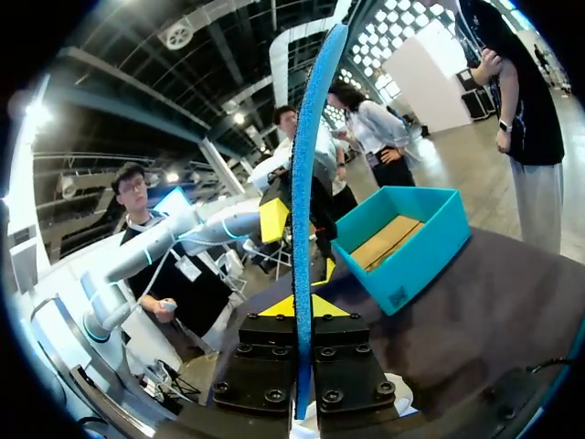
[request] From the camera, how far is the surface at column 400, row 219?
Options: 26.4 inches | 13.1 inches
[reply] 26.4 inches
[request] Estimate the camera's range to the surface at column 405, row 184.
Options: 24.1 inches | 45.9 inches
[reply] 45.9 inches
[request] The surface at column 418, row 89 to the surface at column 400, row 219, how far?
Options: 73.2 inches | 228.8 inches | 129.5 inches | 41.4 inches
[reply] 228.8 inches
